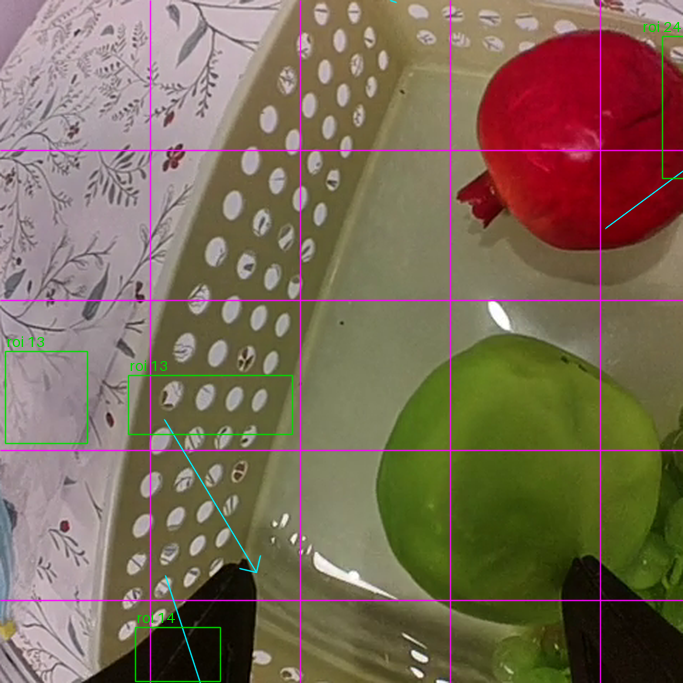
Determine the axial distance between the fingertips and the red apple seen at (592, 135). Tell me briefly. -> Close to 2.3 in.
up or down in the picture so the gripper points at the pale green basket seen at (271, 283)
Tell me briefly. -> The gripper should go up.
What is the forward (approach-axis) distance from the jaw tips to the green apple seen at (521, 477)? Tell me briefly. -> 0.5 in in the pointing direction.
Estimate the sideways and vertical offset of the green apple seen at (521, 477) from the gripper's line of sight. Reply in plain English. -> 0.9 in to the right and 0.8 in up in the gripper frame.
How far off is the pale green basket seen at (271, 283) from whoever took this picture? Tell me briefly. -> Maybe 6.5 in.
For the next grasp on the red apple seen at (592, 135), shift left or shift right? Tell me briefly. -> Looks like right.
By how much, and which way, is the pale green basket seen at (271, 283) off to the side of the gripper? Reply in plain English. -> For the pale green basket seen at (271, 283): 1.8 in to the left.
